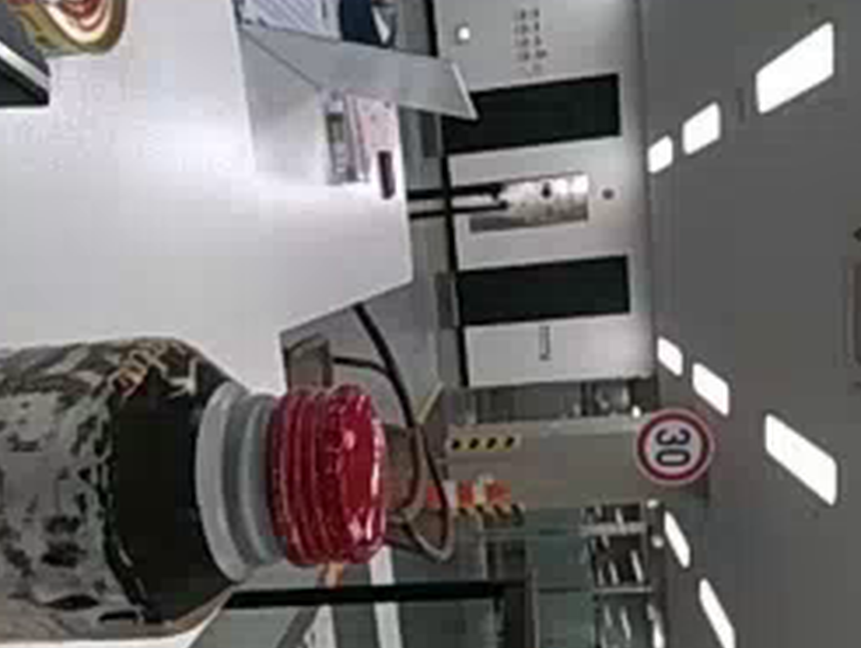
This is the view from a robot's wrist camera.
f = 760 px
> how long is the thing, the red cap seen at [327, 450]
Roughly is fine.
4 centimeters.
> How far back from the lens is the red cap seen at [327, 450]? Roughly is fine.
16 centimeters.
